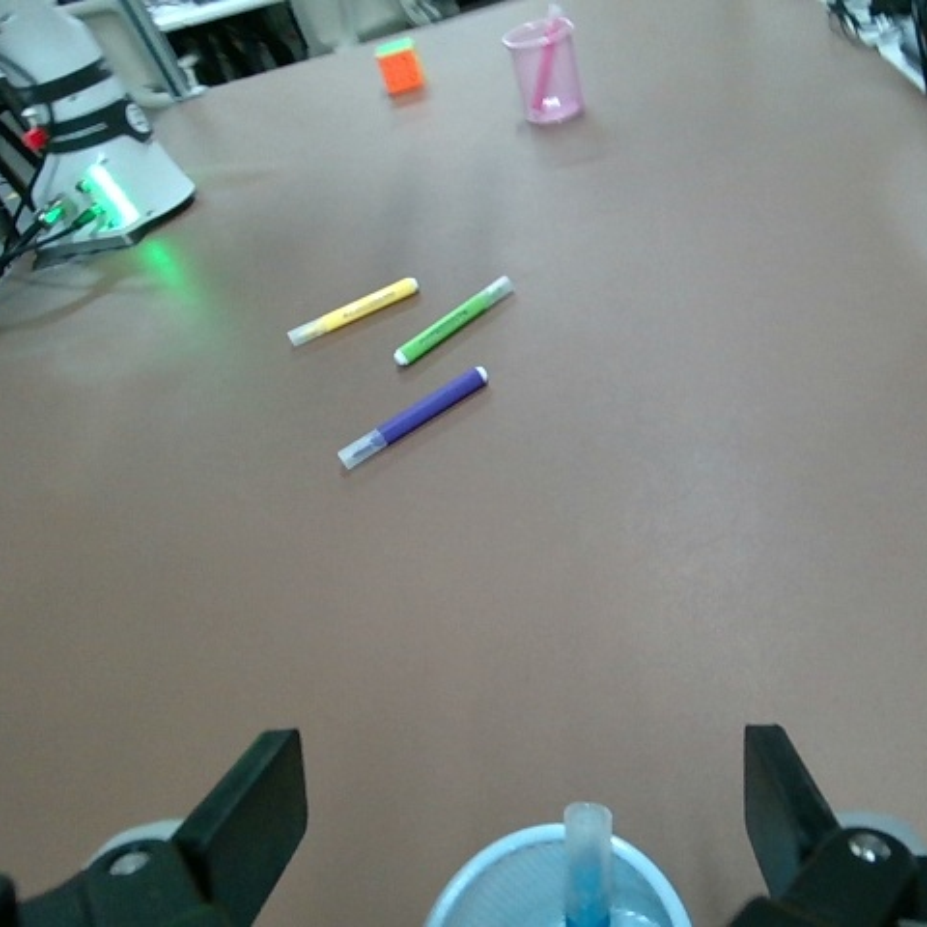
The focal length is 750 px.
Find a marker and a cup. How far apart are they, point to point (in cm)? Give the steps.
Marker: at (499, 288), depth ≈ 68.0 cm
Cup: at (541, 47), depth ≈ 90.8 cm
Gap in the image plane ≈ 35.2 cm
Depth gap = 90.8 − 68.0 = 22.8 cm
Distance = √(gap in the image plane² + depth gap²) = √(35.2² + 22.8²) = 41.9 cm
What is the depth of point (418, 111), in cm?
113.3
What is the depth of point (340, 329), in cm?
71.3
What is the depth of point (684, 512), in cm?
46.2
